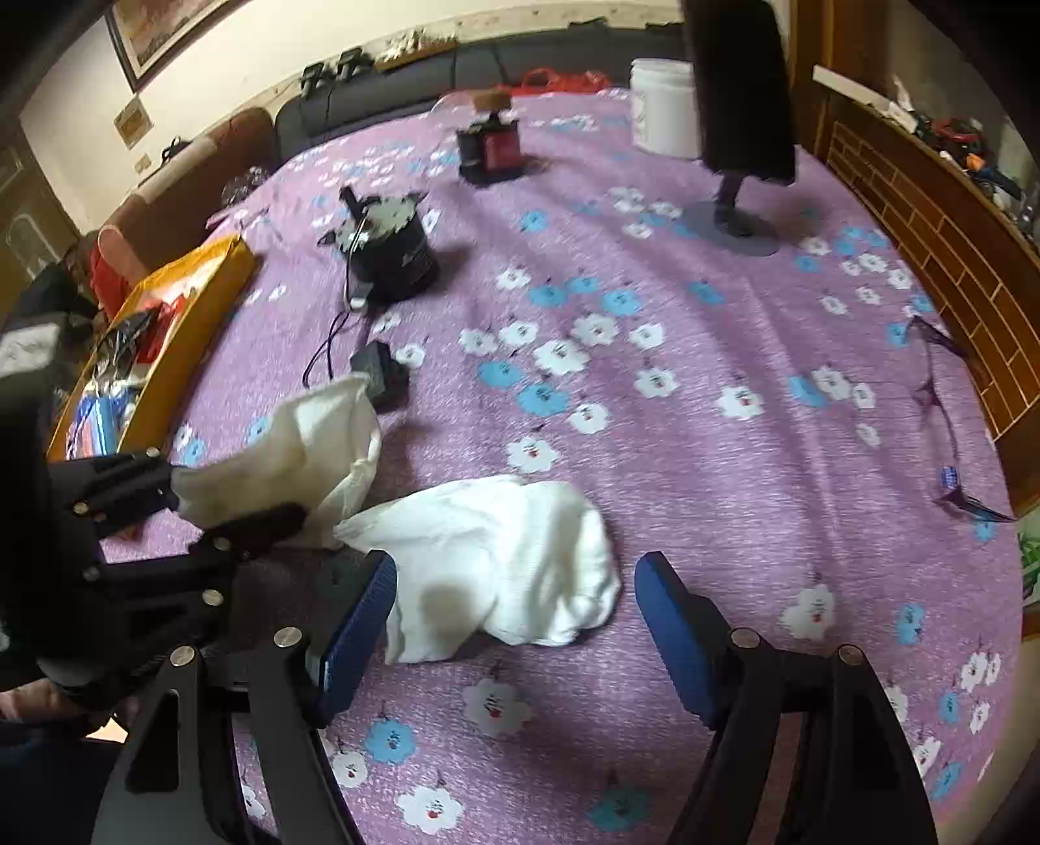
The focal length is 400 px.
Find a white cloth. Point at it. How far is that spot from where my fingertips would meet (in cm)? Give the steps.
Where the fingertips would meet: at (517, 557), depth ≈ 12.9 cm
White cloth: at (504, 556), depth ≈ 13.5 cm
Ahead = object depth - fingertip depth = 13.5 - 12.9 = 0.6 cm
Right of the fingertips ≈ -0.5 cm
Down from the fingertips ≈ 0.1 cm
Distance = √(ahead² + right² + down²) = √(0.6² + (-0.5)² + 0.1²) = 0.8 cm
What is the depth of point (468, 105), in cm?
49.4
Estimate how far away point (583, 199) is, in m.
0.275
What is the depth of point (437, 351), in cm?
21.9
